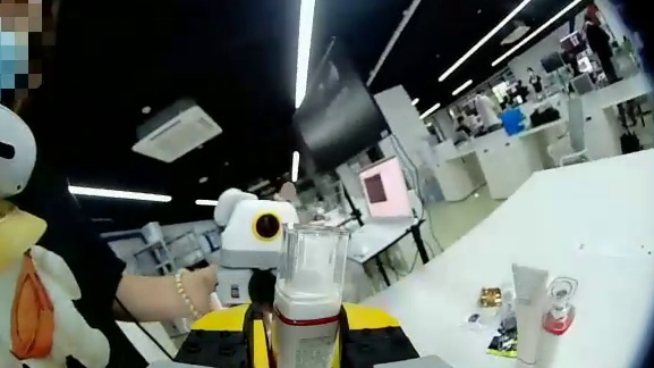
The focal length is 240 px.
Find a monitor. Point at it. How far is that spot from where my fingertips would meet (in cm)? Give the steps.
Where the fingertips would meet: at (315, 299), depth ~ 12.8 cm
Monitor: at (383, 182), depth ~ 90.2 cm
Forward = object depth - fingertip depth = 90.2 - 12.8 = 77.4 cm
Right of the fingertips ~ 33.8 cm
Down from the fingertips ~ -13.1 cm
Straight-line distance = sqrt(forward**2 + right**2 + down**2) = sqrt(77.4**2 + 33.8**2 + (-13.1)**2) = 85.5 cm
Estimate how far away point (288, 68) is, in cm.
258.5
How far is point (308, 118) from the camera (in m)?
1.068
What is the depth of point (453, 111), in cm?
439.0
